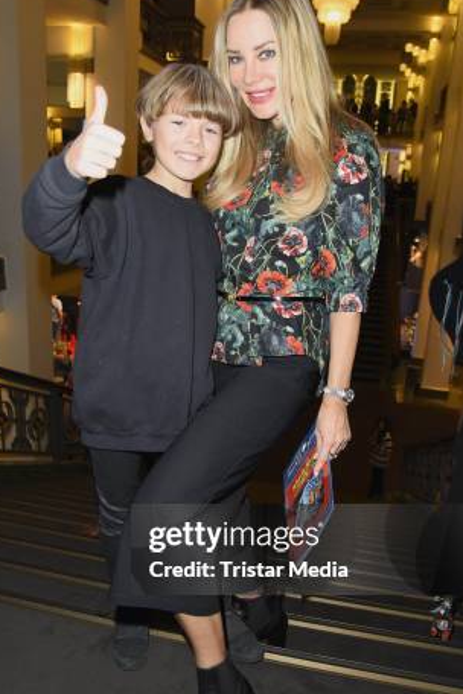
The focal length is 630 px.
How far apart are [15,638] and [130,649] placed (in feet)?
1.21

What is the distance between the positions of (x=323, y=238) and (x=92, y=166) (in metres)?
0.62

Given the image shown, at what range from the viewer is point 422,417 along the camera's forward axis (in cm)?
1341

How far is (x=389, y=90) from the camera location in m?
30.5

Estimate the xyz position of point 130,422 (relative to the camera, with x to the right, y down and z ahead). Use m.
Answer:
(-0.26, 0.19, 1.58)

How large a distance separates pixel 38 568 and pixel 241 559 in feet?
3.17

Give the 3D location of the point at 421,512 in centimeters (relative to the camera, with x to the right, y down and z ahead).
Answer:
(77, 67, 254)

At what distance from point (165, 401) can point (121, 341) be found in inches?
7.4

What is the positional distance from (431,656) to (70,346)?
12.1 meters

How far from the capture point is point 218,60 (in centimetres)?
172

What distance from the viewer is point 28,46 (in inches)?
282

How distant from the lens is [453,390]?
15083mm

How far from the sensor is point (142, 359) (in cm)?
154

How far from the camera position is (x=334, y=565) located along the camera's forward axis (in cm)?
257

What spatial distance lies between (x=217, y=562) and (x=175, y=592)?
0.46ft

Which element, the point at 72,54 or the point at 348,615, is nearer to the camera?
the point at 348,615

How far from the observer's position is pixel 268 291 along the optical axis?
1.65 m

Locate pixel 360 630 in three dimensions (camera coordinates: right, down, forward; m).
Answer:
(0.42, 0.93, 2.01)

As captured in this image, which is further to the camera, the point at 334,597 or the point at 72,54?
the point at 72,54

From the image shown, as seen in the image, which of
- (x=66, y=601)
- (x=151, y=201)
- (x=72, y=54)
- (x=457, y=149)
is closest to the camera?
(x=151, y=201)

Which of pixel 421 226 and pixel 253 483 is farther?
pixel 421 226

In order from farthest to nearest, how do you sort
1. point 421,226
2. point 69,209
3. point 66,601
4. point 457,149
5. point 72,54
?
1. point 421,226
2. point 457,149
3. point 72,54
4. point 66,601
5. point 69,209

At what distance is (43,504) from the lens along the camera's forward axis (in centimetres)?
406
